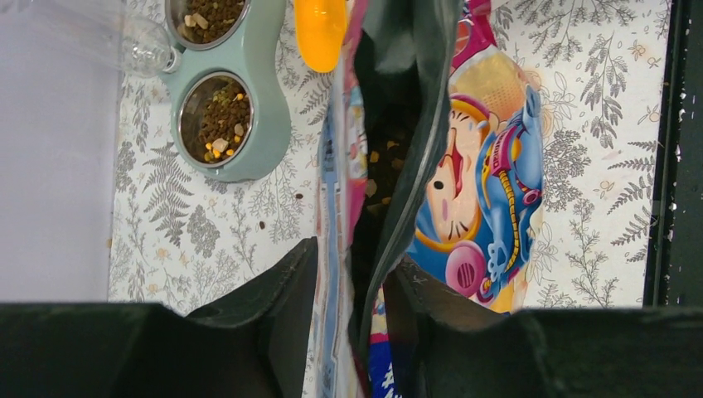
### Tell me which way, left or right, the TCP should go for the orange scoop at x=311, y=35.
left

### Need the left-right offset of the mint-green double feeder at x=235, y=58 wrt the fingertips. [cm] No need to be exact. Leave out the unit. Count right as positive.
-14

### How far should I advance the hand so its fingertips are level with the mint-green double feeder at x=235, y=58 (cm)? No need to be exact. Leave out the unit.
32

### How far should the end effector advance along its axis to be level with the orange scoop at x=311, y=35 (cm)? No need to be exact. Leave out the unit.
31

